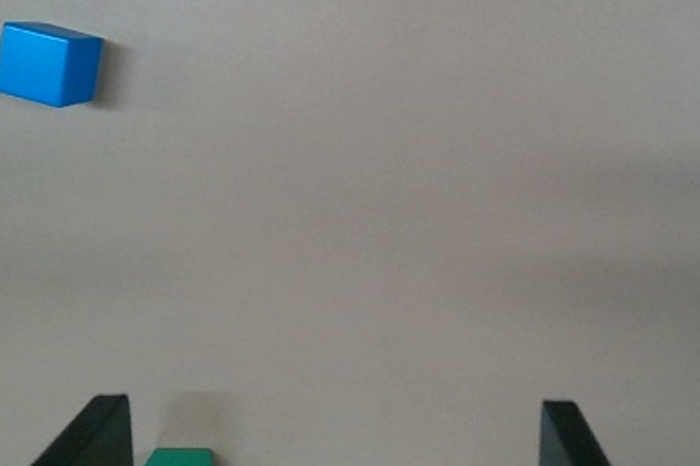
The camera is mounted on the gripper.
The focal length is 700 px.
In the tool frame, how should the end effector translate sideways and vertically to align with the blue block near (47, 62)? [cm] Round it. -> Left 22 cm, then up 9 cm
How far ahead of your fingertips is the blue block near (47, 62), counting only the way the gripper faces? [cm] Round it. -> 33 cm
